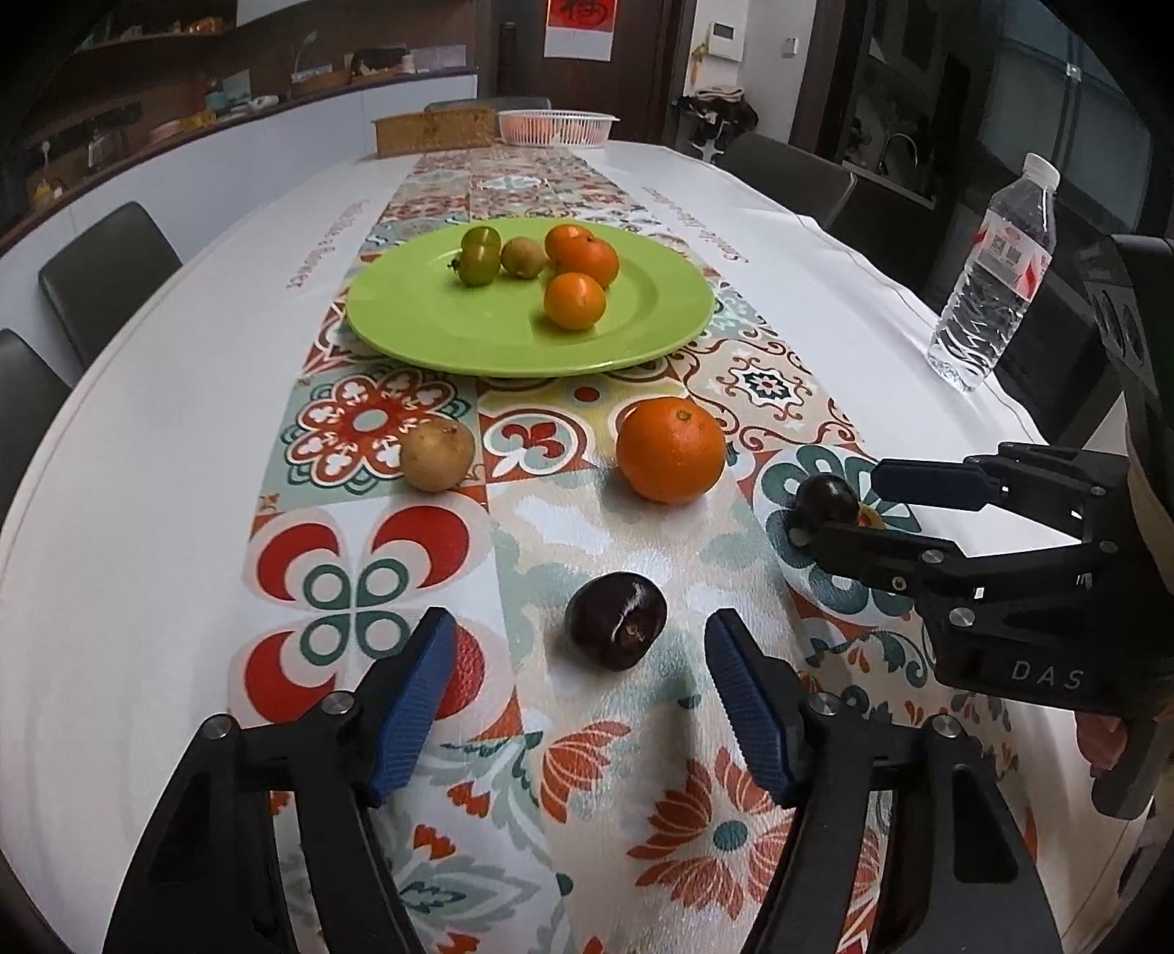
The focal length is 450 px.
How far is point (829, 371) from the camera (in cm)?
24.4
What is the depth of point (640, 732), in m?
0.12
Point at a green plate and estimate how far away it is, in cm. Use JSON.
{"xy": [409, 306], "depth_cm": 22.9}
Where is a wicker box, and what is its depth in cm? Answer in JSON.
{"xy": [470, 127], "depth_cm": 67.3}
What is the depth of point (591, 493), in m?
0.17
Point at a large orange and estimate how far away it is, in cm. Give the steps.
Position in the image: (670, 445)
Edges: (616, 450), (725, 450)
Span in pixels = 725 - 616 = 109 px
Physical span ≈ 3.8 cm
Distance = focal length · physical span / span in pixels = 450 · 3.8 / 109 = 15.7 cm
